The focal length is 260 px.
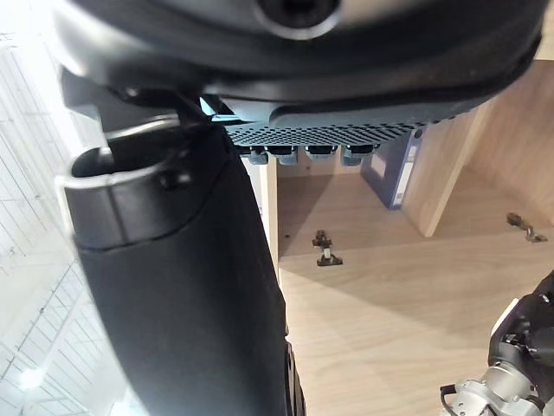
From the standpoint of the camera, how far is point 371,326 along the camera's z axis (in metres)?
0.490

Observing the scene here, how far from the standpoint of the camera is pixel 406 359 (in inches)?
18.12

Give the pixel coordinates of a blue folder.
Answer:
(394, 169)

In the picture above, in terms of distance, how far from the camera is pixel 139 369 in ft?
0.172

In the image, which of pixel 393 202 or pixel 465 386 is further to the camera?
pixel 393 202

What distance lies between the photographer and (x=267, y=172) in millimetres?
419

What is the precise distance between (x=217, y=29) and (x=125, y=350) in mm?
59

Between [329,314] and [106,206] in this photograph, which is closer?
[106,206]

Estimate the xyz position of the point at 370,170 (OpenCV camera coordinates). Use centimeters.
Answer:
(26.0, -12.9, 77.8)

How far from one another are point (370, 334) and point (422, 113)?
1.657ft

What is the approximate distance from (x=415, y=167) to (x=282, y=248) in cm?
36.8

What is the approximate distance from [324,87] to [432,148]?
2.001 ft

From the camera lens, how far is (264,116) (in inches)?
2.37

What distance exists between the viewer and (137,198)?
4.4 cm

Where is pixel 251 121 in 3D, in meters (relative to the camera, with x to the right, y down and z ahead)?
(-0.008, -0.023, 0.064)

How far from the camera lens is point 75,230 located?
0.148 ft

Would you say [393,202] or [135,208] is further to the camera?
[393,202]

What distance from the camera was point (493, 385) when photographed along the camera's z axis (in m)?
0.281
